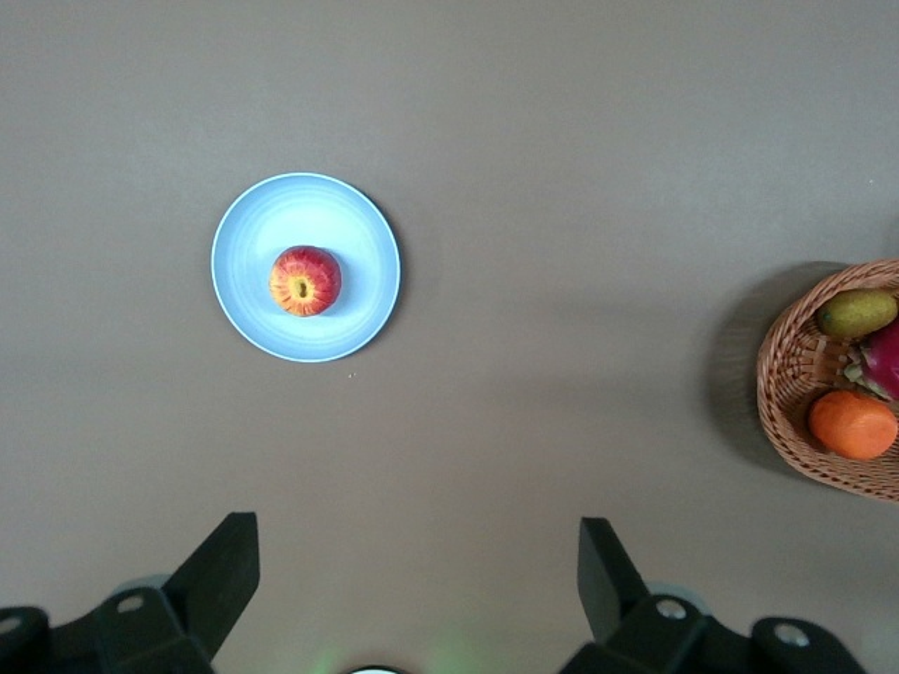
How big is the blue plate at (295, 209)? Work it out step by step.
Physical size ~ 19.8 cm
Edge pixels: (305, 173), (305, 361)
Size in the image = 361 - 173 = 188 px
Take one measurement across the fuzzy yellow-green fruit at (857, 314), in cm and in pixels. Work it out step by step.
Physical size ~ 4.7 cm
Edge pixels: (847, 291), (866, 333)
Size in the image = sqrt((866 - 847)**2 + (333 - 291)**2) = 46 px
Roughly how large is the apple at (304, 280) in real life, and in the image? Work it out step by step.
Physical size ~ 6.9 cm
Edge pixels: (304, 246), (304, 316)
Size in the image = 316 - 246 = 70 px
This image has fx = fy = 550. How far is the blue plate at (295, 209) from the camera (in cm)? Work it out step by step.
Depth = focal length * physical size / size in the image = 550 * 19.8 / 188 = 57.9 cm
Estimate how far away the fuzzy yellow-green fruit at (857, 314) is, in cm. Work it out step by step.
Depth = focal length * physical size / size in the image = 550 * 4.7 / 46 = 56.2 cm
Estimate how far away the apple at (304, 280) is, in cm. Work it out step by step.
Depth = focal length * physical size / size in the image = 550 * 6.9 / 70 = 54.2 cm
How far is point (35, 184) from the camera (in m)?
0.575
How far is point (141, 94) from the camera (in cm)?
55.7
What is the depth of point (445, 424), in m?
0.631
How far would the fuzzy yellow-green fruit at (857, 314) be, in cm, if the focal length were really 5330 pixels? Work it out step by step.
Depth = focal length * physical size / size in the image = 5330 * 4.7 / 46 = 544.6 cm
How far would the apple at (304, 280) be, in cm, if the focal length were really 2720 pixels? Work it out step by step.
Depth = focal length * physical size / size in the image = 2720 * 6.9 / 70 = 268.1 cm
